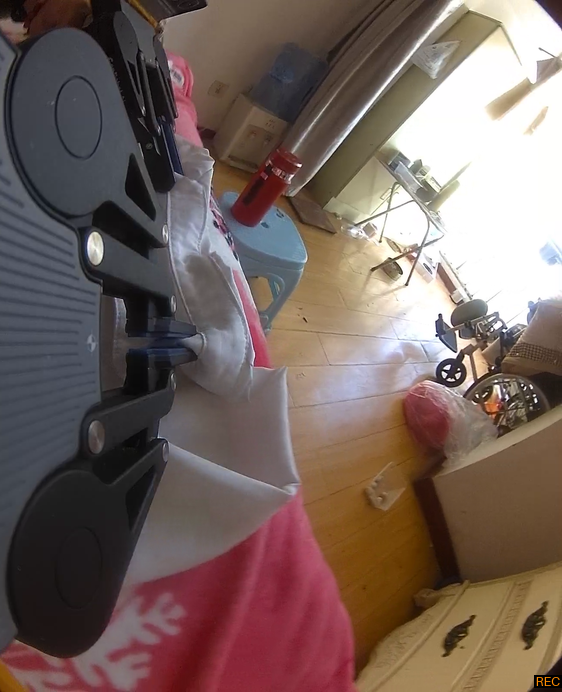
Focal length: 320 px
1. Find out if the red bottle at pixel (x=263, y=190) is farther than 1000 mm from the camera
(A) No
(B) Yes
(A)
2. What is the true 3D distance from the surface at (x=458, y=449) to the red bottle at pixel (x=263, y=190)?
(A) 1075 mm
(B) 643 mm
(A)
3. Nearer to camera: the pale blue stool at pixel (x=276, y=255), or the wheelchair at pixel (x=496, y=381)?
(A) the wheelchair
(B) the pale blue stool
(B)
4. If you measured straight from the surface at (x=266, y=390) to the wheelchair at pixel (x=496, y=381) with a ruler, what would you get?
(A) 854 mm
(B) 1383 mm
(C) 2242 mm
(B)
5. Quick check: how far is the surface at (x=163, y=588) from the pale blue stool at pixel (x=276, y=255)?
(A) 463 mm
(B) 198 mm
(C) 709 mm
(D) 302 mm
(C)
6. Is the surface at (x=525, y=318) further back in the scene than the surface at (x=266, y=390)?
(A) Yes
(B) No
(A)
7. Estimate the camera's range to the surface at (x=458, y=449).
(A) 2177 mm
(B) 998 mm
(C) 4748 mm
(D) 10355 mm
(B)
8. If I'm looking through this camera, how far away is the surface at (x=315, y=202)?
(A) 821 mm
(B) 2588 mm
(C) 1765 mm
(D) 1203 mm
(C)
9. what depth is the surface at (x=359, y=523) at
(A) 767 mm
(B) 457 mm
(A)
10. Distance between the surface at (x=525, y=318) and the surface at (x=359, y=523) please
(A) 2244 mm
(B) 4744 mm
(A)
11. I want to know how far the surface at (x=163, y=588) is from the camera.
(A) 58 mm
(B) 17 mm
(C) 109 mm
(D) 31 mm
(C)
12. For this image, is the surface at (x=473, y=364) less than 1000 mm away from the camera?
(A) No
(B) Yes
(A)
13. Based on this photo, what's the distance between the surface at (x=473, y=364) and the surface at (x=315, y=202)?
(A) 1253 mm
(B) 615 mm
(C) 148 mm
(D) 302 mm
(A)
